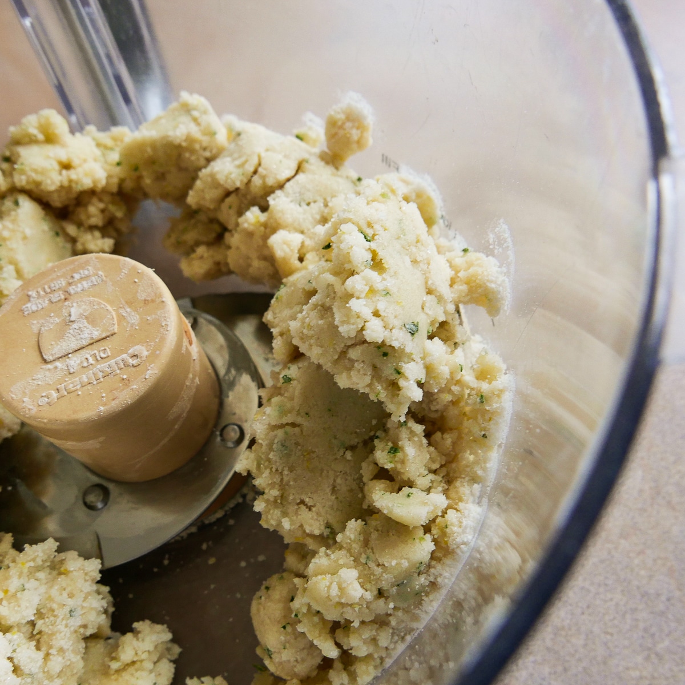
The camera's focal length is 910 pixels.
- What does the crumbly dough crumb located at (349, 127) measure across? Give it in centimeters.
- 1.1 cm.
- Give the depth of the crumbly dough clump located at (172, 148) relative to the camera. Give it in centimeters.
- 22.7 cm.
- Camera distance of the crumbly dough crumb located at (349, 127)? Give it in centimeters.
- 22.0 cm.
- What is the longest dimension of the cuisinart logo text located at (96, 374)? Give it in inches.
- 1.0 in.
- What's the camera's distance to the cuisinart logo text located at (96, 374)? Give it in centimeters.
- 19.3 cm.
